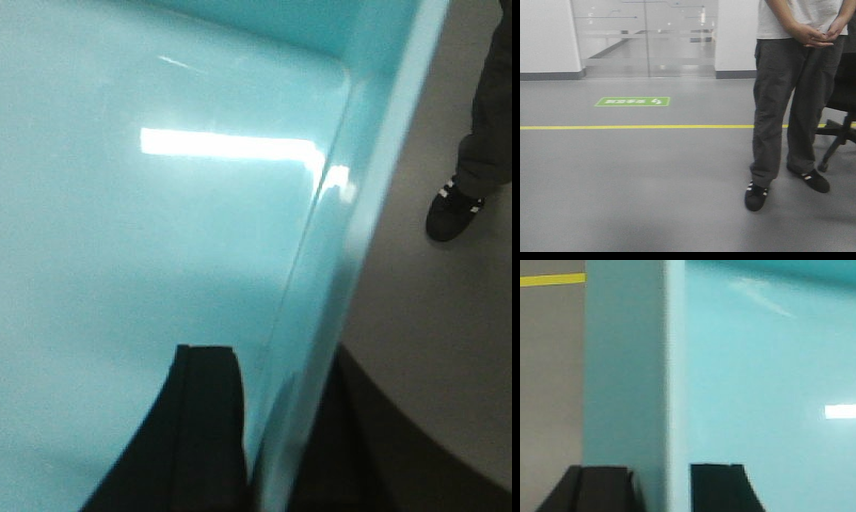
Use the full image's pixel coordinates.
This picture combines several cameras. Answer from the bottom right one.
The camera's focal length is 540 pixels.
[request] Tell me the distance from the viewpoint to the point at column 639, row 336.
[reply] ~11.6 cm
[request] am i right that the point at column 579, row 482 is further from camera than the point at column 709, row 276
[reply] no
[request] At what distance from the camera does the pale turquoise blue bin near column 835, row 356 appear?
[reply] ~23.1 cm
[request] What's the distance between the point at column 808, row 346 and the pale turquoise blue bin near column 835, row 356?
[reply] ~1.3 cm
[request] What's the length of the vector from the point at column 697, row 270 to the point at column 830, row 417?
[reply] ~7.9 cm
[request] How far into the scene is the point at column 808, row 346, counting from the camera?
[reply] ~22.6 cm
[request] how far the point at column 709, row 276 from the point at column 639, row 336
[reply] ~10.2 cm
